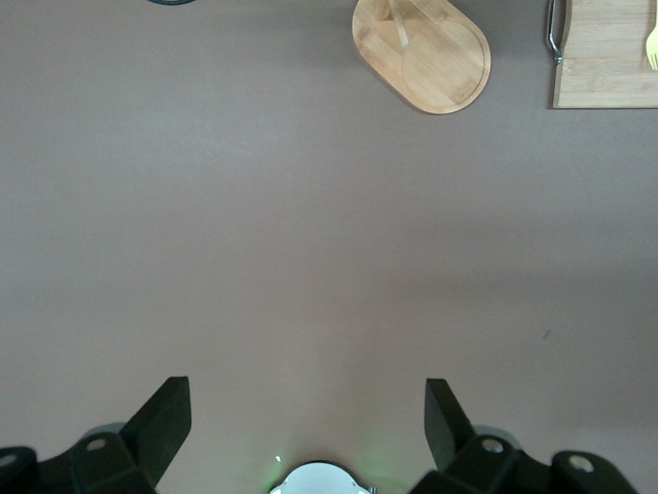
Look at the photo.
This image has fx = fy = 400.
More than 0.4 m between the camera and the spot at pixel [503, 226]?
yep
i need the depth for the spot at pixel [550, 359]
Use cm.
Roughly 66.7 cm.
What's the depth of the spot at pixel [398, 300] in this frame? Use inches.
It's 25.9 in away.
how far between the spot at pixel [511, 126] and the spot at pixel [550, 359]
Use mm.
It comes to 390 mm.
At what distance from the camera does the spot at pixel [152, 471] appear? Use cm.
I'd say 12.3 cm.
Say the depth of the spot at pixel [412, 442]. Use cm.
It's roughly 70.7 cm from the lens.
